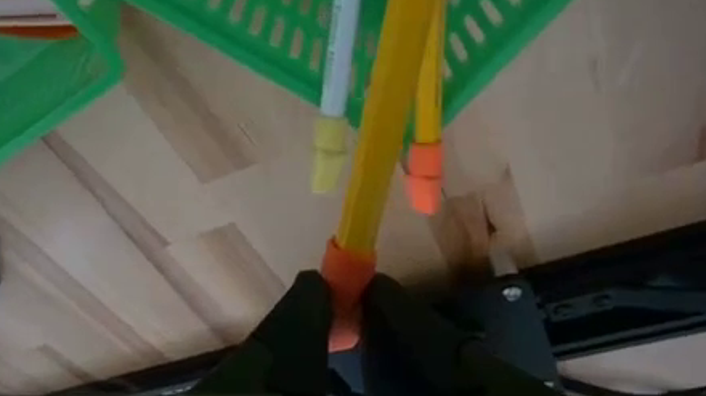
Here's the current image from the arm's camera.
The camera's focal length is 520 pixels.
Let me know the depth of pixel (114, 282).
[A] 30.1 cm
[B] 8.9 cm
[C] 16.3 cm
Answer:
[A] 30.1 cm
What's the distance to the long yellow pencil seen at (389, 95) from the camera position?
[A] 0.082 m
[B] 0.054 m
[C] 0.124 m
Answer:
[A] 0.082 m
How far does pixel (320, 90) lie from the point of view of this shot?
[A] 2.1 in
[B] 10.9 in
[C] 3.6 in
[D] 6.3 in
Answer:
[D] 6.3 in
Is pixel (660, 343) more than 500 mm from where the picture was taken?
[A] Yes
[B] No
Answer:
[B] No
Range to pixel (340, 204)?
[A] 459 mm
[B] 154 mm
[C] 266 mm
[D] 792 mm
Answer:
[C] 266 mm
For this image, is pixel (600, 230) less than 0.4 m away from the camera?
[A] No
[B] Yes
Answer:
[B] Yes
